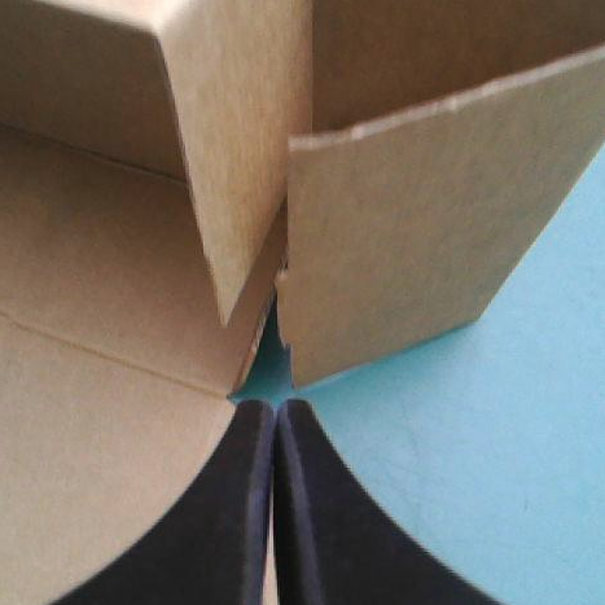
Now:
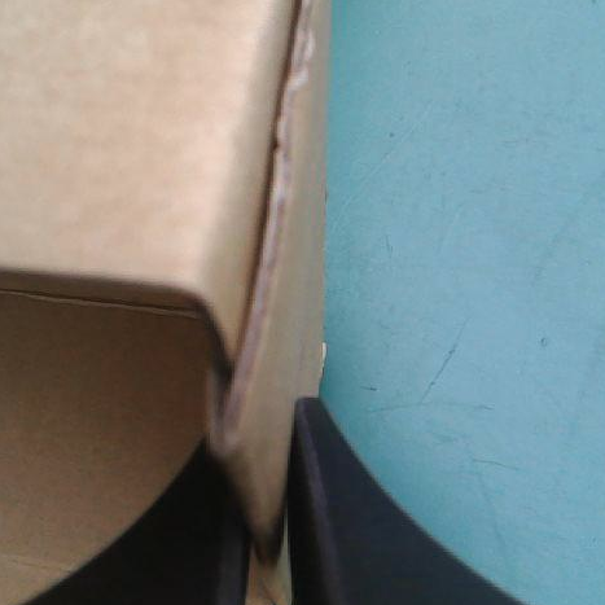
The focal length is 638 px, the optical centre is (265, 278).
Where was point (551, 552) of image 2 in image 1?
[457, 447]
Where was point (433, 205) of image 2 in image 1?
hidden
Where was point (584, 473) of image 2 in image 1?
[484, 383]
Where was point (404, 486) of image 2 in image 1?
[337, 396]
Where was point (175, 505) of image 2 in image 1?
on the gripper
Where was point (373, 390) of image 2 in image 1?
hidden
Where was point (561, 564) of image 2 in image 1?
[465, 456]
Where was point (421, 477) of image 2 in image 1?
[351, 389]
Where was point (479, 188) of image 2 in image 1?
hidden
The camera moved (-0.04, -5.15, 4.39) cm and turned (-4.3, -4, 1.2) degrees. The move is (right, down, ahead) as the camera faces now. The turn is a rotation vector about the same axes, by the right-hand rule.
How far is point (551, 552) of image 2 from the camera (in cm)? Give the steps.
In image 1: (457, 447)
Lens distortion: small
With the camera's turn undone = (457, 447) rotated by (4.3, 4, -1.2) degrees = (506, 396)
Shift in y = 396 - 552 = -156 px
Pixels from centre = 396 - 278 = 118 px
Depth = (focal length * move down - pixels from centre * move ahead) / shift = (638 * (-5.15) - 118 * 4.39) / (-156) = (-3285.7 - 518.02) / (-156) = -3803.72 / (-156) = 24.4 cm
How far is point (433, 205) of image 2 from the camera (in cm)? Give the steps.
In image 1: hidden, so can't triangulate
Depth by eye ~ 28.9 cm
